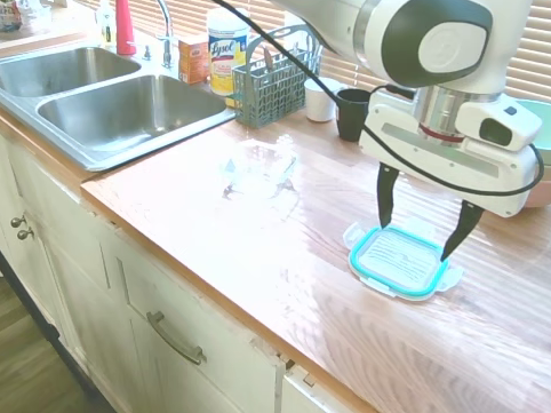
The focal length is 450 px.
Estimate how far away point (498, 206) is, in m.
0.471
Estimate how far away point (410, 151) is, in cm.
53.0
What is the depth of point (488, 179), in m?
0.471
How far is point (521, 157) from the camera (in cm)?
43.7
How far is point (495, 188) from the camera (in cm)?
46.8
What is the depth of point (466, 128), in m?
0.453
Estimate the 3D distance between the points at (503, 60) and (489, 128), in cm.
6.7
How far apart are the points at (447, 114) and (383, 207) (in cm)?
17.5
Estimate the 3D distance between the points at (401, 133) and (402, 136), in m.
0.004
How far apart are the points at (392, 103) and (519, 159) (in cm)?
15.2
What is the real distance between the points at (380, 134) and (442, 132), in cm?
8.8
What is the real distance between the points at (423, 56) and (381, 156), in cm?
20.0
